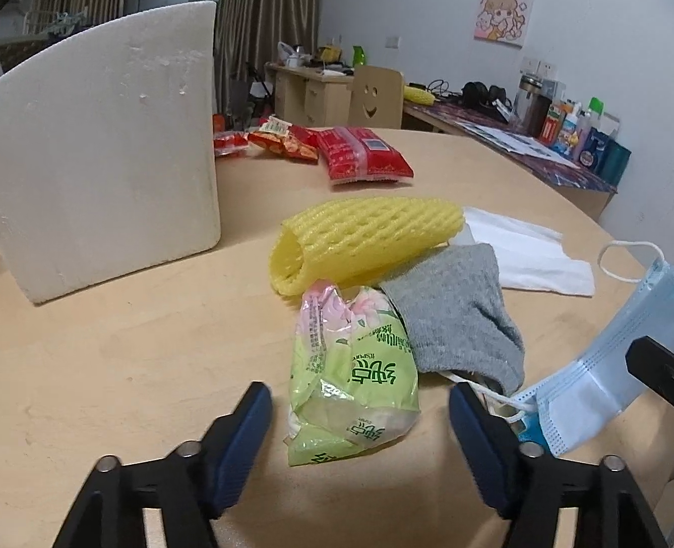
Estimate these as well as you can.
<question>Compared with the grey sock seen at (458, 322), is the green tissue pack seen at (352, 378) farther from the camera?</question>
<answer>No.</answer>
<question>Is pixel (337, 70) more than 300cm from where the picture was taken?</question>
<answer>No.</answer>
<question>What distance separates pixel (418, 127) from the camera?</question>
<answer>87.1cm.</answer>
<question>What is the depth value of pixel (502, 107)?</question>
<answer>89.4cm.</answer>
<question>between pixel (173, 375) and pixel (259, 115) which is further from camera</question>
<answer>Pixel (259, 115).</answer>
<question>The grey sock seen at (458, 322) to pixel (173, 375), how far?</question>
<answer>13.8cm.</answer>
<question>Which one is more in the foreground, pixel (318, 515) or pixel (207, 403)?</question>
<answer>Pixel (318, 515).</answer>
